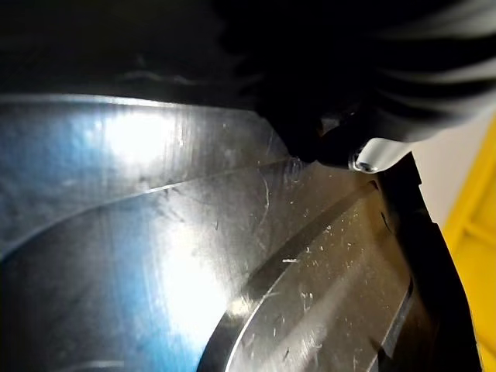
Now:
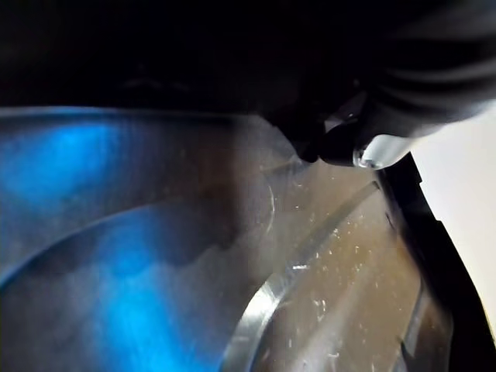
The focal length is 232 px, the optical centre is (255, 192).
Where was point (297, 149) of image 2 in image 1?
moved
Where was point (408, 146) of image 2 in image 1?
on the gripper
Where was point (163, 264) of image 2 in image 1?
moved
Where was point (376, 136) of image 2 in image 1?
on the gripper
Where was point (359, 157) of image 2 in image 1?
on the gripper
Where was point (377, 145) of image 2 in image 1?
on the gripper
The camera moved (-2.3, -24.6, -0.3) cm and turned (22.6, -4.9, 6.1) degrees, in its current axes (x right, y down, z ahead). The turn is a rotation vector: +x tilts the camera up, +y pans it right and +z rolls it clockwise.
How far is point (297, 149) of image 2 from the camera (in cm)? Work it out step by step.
In image 1: it moved, so can't triangulate
Depth by eye ≈ 11.2 cm
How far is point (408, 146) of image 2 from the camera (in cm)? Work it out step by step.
In image 1: it moves with the camera, so can't triangulate
Depth by eye ≈ 6.2 cm
